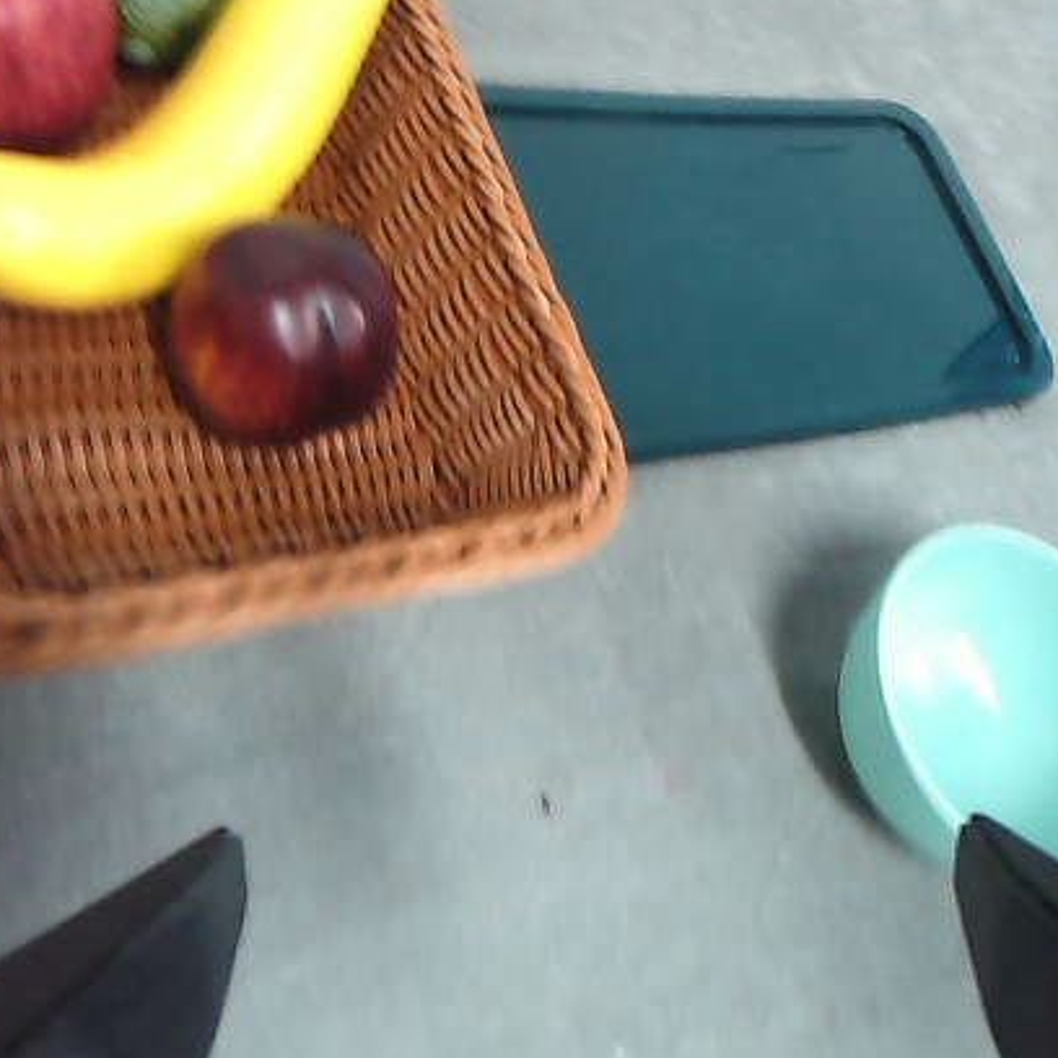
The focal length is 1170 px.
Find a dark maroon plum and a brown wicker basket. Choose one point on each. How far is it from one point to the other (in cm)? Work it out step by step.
Dark maroon plum: at (283, 325), depth ~ 30.5 cm
Brown wicker basket: at (250, 535), depth ~ 34.5 cm
Offset in the image plane ~ 5.7 cm
Depth offset = 34.5 - 30.5 = 4.0 cm
Distance = sqrt(offset in the image plane**2 + depth offset**2) = sqrt(5.7**2 + 4.0**2) = 7.0 cm
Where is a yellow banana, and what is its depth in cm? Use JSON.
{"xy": [143, 154], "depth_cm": 32.6}
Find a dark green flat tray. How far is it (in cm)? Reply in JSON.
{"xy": [755, 260], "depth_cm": 49.0}
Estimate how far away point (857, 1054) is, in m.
0.364
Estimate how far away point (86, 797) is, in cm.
30.3
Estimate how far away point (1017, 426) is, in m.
0.522
